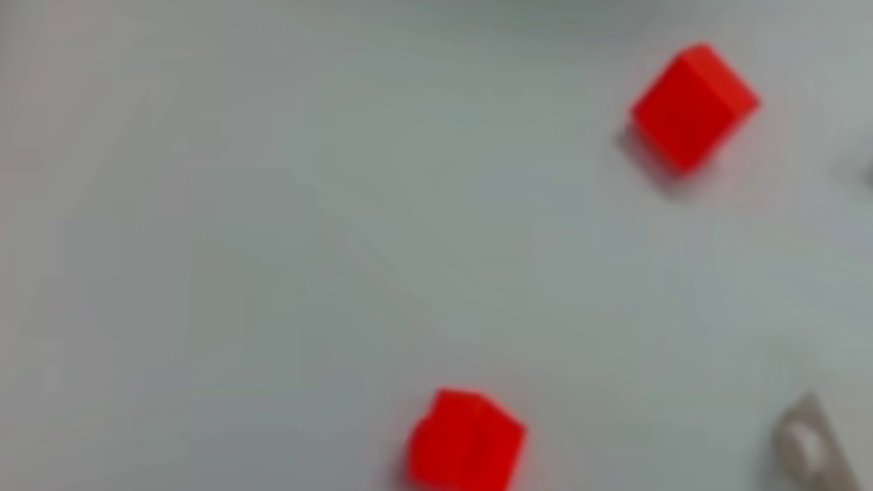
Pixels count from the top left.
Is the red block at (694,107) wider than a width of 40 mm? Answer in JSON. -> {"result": false}
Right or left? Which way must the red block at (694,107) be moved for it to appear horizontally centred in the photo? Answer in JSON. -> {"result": "left"}
